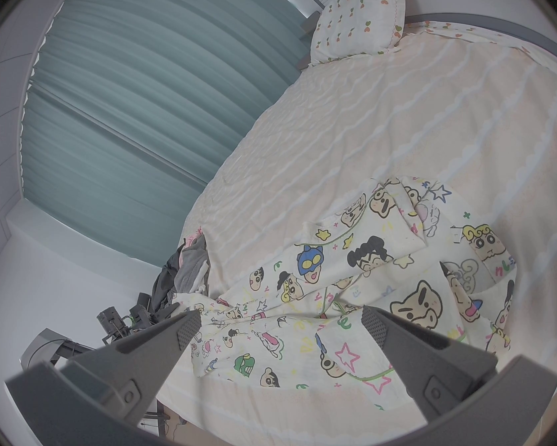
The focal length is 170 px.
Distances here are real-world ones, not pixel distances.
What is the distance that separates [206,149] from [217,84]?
564 millimetres

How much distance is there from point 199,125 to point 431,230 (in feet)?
5.33

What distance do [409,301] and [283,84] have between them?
5.312 ft

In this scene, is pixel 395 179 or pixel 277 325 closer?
pixel 395 179

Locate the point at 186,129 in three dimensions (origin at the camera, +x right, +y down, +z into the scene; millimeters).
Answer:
(-782, -805, 1252)

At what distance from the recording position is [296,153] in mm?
449

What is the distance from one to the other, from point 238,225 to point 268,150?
1.046 feet

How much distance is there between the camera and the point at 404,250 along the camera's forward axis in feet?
0.48

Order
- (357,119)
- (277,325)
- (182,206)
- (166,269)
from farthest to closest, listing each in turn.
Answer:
(182,206) → (166,269) → (357,119) → (277,325)

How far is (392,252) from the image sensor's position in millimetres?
152

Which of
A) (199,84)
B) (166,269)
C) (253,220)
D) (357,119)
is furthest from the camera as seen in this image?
(199,84)

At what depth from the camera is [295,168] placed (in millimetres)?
418

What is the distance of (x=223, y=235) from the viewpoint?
0.59m

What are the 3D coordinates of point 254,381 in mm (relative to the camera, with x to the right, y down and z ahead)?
(-37, 247, 208)

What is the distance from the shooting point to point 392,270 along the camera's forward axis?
0.17m

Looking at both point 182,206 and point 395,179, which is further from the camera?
point 182,206

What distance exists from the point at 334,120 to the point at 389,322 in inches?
17.77

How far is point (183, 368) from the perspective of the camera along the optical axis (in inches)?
16.13

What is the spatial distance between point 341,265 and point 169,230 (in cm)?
219.3

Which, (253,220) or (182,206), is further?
(182,206)

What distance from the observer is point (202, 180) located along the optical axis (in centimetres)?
159.2

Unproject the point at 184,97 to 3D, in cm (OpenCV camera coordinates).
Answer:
(-75.0, -100.4, 108.3)

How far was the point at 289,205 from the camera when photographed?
0.36m
